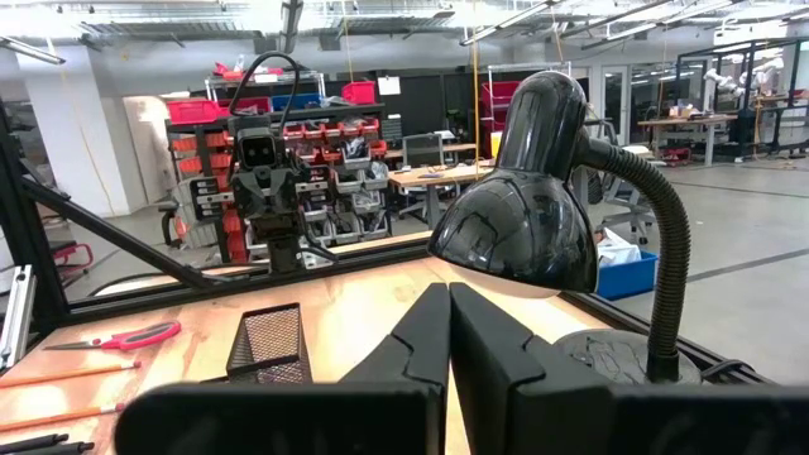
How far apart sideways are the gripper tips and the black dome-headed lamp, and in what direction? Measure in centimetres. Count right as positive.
5.5
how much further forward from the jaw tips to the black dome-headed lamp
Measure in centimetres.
14.4
